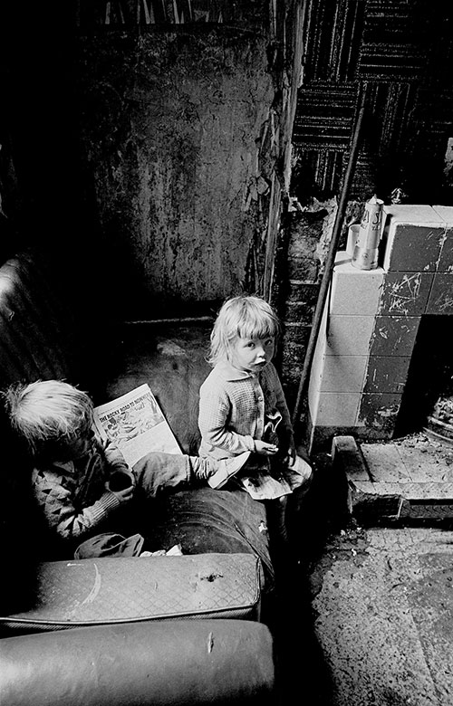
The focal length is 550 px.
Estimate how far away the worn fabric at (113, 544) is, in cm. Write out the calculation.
Edge pixels: (77, 547), (143, 544)
Actual size ≈ 19.5 cm
Size in pixels = √((143 - 77)² + (547 - 544)²) = 66 px
Depth = focal length × actual size / size in pixels = 550 × 19.5 / 66 = 162.5 cm
